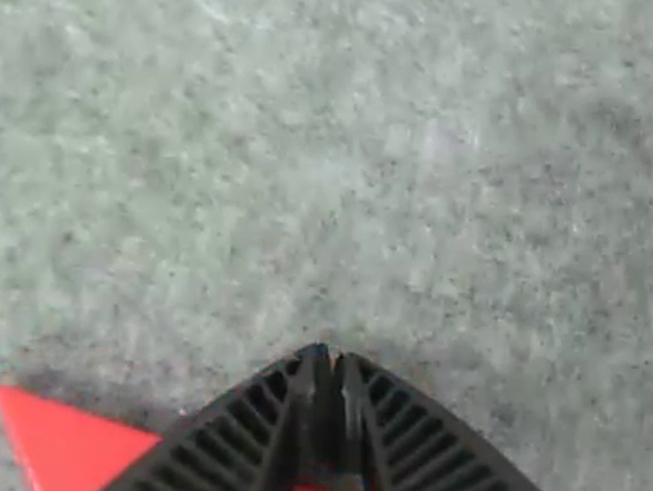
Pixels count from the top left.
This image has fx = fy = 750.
[request] Checking: how far is the spot at <5, 213> from my camera right now? Report lengths in m.
[reply] I'd estimate 0.128 meters.
[request] Range to the spot at <15, 9>? Report lengths in m.
[reply] Looks like 0.137 meters.
[request] Quick one: depth of the spot at <293, 4>? Report lengths in m.
[reply] Approximately 0.144 meters.
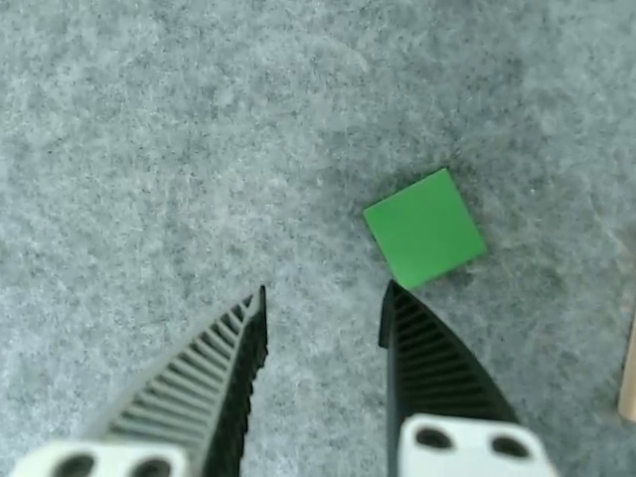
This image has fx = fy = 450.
[request] Checking: how far is the spot at <167, 186> from my camera right now? Report lengths in m.
[reply] I'd estimate 0.182 meters.
[request] Range to the spot at <465, 311>? Report lengths in m.
[reply] Looks like 0.181 meters.
[request] Quick one: depth of the spot at <260, 259>? Report lengths in m.
[reply] Approximately 0.183 meters.
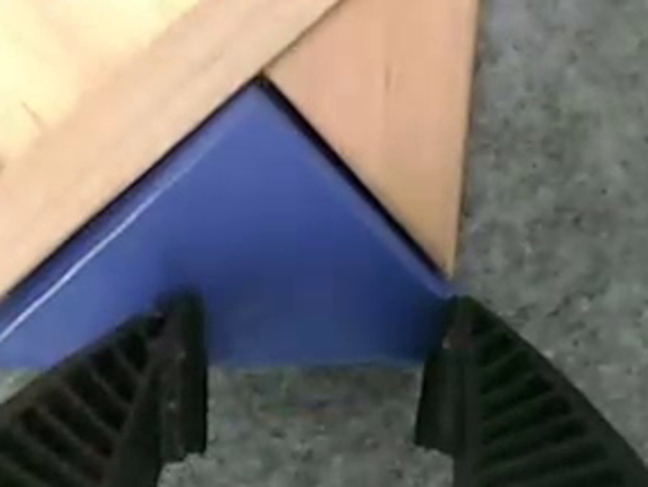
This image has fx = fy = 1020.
[request] Checking: how far is the spot at <621, 413> from my camera right now? Report lengths in m.
[reply] I'd estimate 0.140 meters.
[request] Range to the spot at <64, 386>? Report lengths in m.
[reply] Looks like 0.104 meters.
[request] Quick one: depth of the spot at <118, 460>? Report lengths in m.
[reply] Approximately 0.097 meters.
